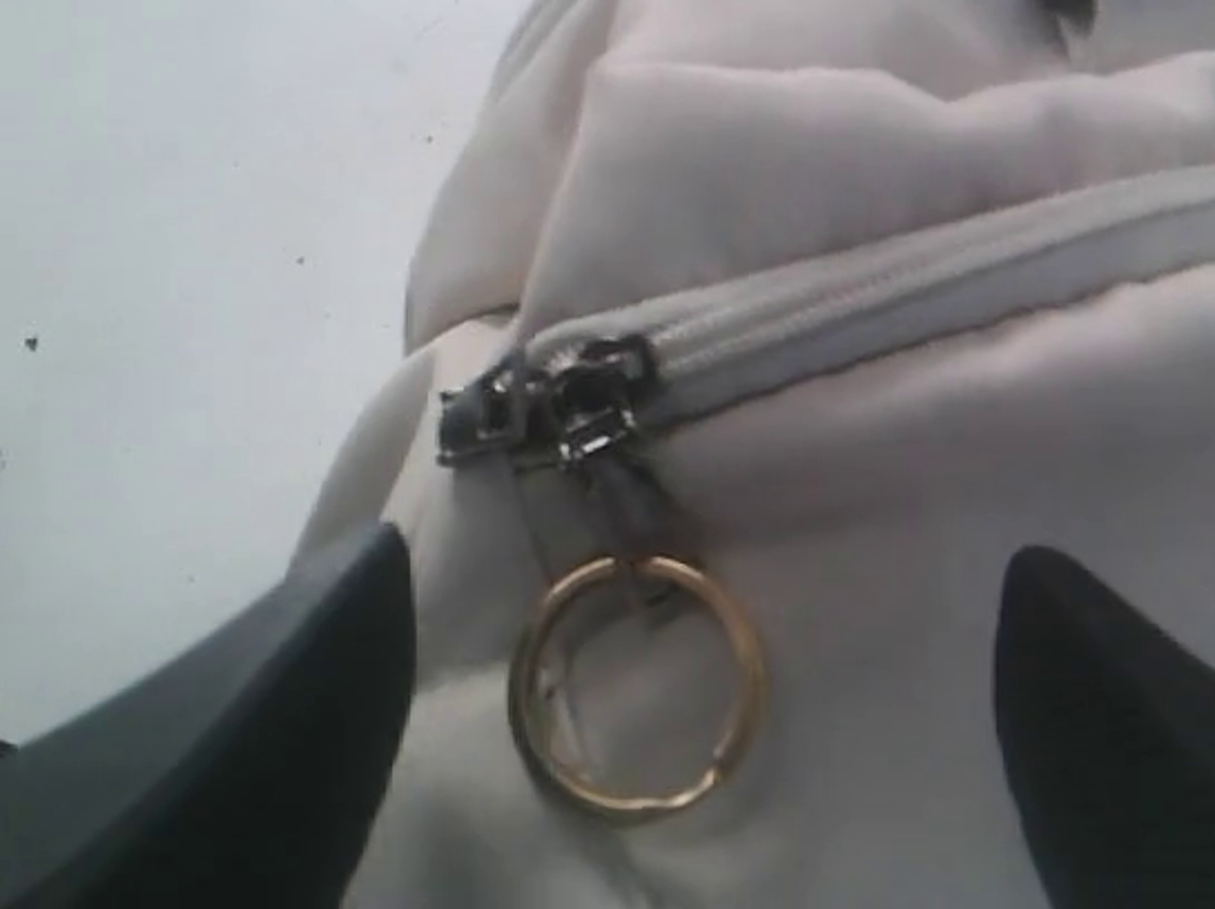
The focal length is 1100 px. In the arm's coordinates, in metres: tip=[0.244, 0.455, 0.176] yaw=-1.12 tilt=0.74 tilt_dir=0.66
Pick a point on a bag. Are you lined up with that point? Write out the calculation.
Bag: pixel (919, 272)
Spot straight below the gripper: (816, 694)
Offset right in the picture ≈ 0.025 m
Offset up in the picture ≈ 0.040 m
Picture right, in the arm's axes = (cos(yaw), sin(yaw)) = (cos(-1.12), sin(-1.12)) = (0.436, -0.900)
Picture up, in the arm's axes = (-sin(yaw), cos(yaw)) = (0.900, 0.436)
Move = offset right * picture right + offset up * picture up = 0.025 * (0.436, -0.900) + 0.040 * (0.900, 0.436) = (0.047, -0.005) m
Goal = tip + move = (0.244, 0.455) + (0.047, -0.005) = (0.291, 0.450) m
Distance to move = sqrt(0.047^2 + (-0.005)^2) = 0.047 m
Lined up (within 0.02 m)? 0.047 >= 0.02, so no
